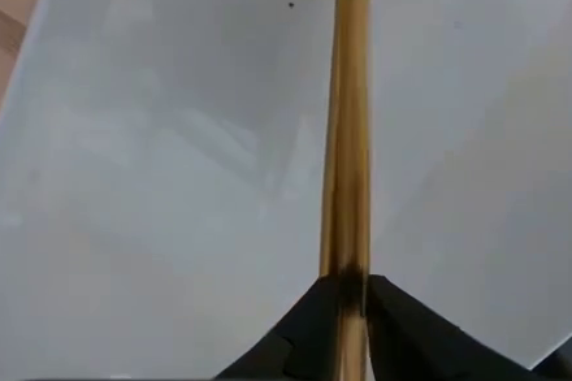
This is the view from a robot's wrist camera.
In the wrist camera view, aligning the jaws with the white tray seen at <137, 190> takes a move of 7 centimetres left and 1 centimetre up.
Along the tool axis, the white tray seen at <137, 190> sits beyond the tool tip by 5 centimetres.
